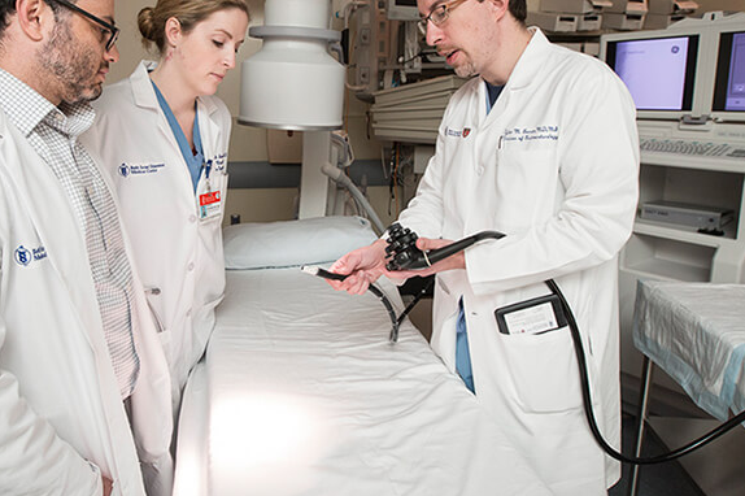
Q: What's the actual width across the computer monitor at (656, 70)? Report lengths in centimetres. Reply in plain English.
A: About 32.3 centimeters across.
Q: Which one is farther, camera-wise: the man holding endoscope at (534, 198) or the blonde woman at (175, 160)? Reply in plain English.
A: My answer is the blonde woman.
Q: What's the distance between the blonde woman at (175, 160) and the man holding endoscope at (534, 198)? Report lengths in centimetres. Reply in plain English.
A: About 71.9 centimeters.
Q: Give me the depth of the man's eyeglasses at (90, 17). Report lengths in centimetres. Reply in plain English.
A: The camera is 95.3 centimeters from the man's eyeglasses at (90, 17).
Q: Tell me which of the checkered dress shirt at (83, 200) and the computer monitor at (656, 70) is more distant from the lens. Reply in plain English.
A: The computer monitor lies farther out.
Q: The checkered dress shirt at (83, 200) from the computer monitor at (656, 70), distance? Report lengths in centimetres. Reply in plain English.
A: Around 177.1 centimeters, point to point.
